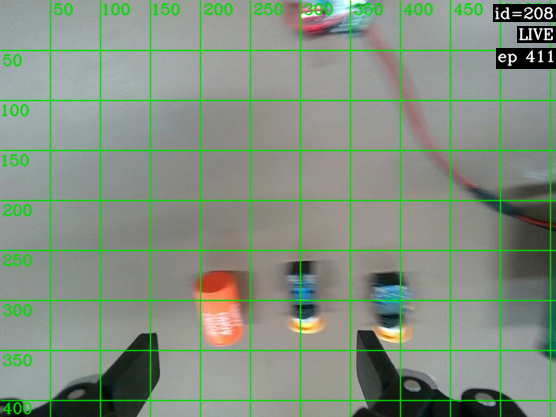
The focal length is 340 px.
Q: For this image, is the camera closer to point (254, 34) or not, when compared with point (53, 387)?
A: yes
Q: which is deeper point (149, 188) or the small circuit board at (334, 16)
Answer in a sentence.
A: For point (149, 188) versus the small circuit board at (334, 16), the deeper object is point (149, 188).
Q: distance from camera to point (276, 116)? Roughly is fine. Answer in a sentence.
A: Point (276, 116) sits 33cm from the camera.
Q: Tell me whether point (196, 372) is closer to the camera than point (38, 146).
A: no
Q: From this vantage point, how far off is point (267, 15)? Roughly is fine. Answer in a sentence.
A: The distance from the camera to point (267, 15) is 30cm.
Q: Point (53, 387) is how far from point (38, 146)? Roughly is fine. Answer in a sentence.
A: The Euclidean distance from point (38, 146) to point (53, 387) measures 40cm.
